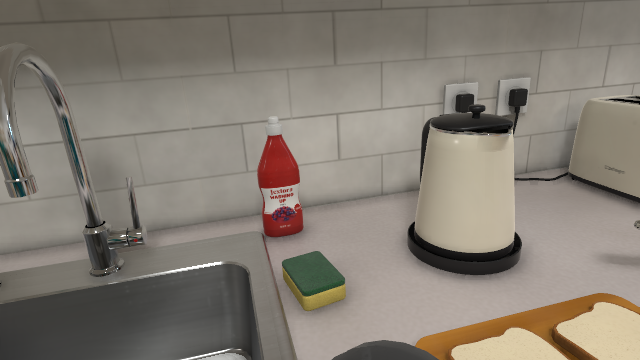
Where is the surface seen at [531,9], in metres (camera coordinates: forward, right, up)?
(0.845, 0.469, 0.378)

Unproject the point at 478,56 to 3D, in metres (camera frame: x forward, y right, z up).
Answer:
(0.847, 0.352, 0.275)

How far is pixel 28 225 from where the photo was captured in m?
0.72

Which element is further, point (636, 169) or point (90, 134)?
point (636, 169)

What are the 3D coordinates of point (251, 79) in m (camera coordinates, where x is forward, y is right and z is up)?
(0.739, -0.133, 0.195)

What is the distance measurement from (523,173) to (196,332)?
853mm

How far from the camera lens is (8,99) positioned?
387mm

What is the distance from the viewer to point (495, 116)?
22.70 inches

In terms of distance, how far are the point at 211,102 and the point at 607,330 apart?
69.0 centimetres

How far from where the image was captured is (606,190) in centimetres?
82.6

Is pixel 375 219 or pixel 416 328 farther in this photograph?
pixel 375 219

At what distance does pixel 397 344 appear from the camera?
14.7 centimetres

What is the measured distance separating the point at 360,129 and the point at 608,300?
0.51 meters

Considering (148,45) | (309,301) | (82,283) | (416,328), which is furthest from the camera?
(148,45)

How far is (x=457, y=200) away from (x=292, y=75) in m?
0.40

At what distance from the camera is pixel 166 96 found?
710mm

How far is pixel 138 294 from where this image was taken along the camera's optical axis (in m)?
0.62

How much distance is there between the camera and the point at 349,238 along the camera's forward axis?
0.70 m

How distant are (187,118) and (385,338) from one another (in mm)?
529

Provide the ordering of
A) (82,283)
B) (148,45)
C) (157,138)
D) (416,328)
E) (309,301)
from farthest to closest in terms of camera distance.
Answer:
(157,138), (148,45), (82,283), (309,301), (416,328)

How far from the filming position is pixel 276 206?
70.3 cm

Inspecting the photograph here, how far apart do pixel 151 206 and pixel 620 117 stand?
3.180ft

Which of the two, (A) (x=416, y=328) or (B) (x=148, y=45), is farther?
(B) (x=148, y=45)
